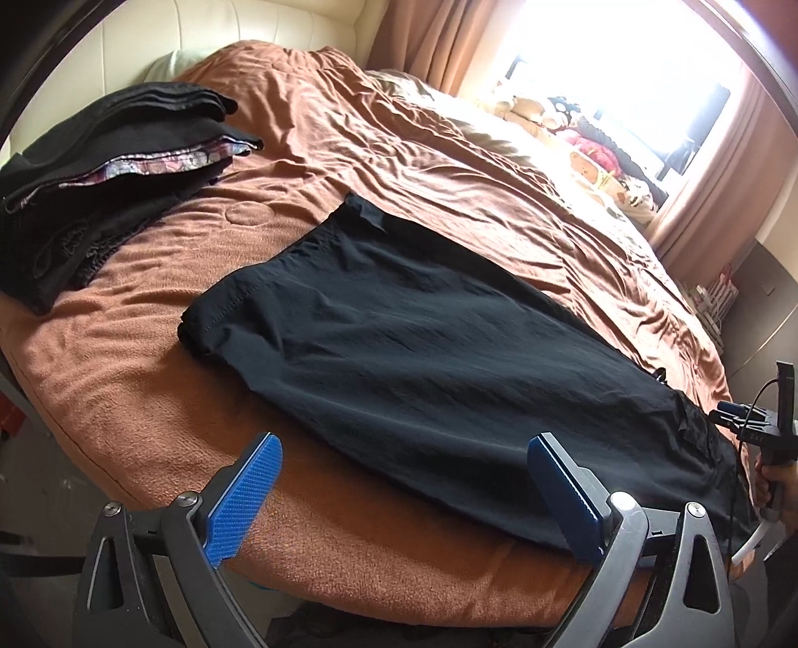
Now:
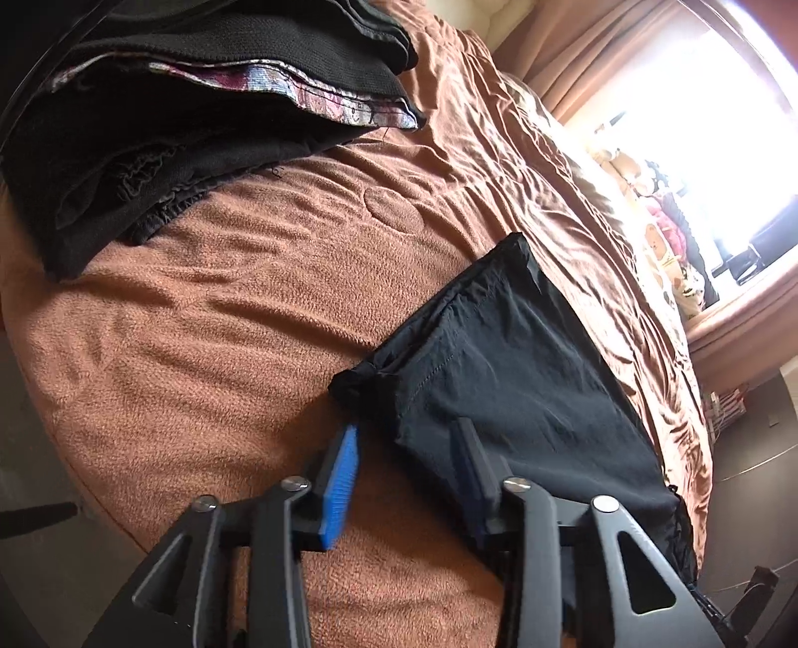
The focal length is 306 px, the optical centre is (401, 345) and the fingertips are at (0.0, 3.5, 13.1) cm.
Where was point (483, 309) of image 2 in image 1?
[316, 259]
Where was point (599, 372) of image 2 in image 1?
[486, 279]
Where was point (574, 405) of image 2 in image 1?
[442, 310]
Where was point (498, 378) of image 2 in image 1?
[332, 302]
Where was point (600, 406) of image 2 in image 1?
[488, 307]
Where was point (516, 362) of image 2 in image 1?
[358, 289]
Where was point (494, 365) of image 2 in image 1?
[328, 294]
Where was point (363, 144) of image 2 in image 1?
[226, 179]
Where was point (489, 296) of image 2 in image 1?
[322, 249]
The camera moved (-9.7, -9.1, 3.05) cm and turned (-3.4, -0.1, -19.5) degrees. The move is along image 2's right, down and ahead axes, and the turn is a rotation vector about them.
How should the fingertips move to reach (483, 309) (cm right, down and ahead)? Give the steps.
In image 1: (316, 259)
Lens distortion: small
Corrected for the turn = (316, 259) rotated by (3.4, 0.1, 19.5) degrees = (352, 215)
Shift in x = 352 - 483 = -131 px
Pixels from centre = 352 - 401 = -49 px
Depth = (focal length * move right - pixels from centre * move ahead) / shift = (306 * (-9.7) - (-49) * 3.05) / (-131) = (-2968.2 - (-149.45)) / (-131) = -2818.75 / (-131) = 21.5 cm
Right of the camera: about 5.9 cm
Down from the camera: about -2.6 cm
Offset = (right, down, depth) - fingertips = (5.9, -2.6, 21.5) - (0.0, 3.5, 13.1) = (5.9, -6.1, 8.4) cm
Between the fingers? no
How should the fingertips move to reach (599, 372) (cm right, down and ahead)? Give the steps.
In image 1: (486, 279)
Lens distortion: too large to triangulate
Estimated depth: about 25.9 cm
Right of the camera: about 19.8 cm
Down from the camera: about 2.7 cm
Offset = (right, down, depth) - fingertips = (19.8, 2.7, 25.9) - (0.0, 3.5, 13.1) = (19.8, -0.8, 12.8) cm
Between the fingers? no
